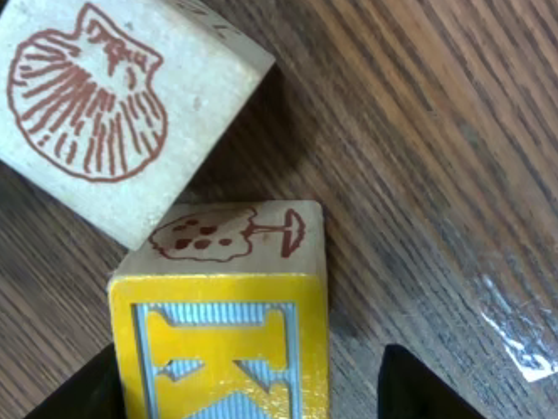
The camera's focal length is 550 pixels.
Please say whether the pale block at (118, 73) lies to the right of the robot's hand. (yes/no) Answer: No.
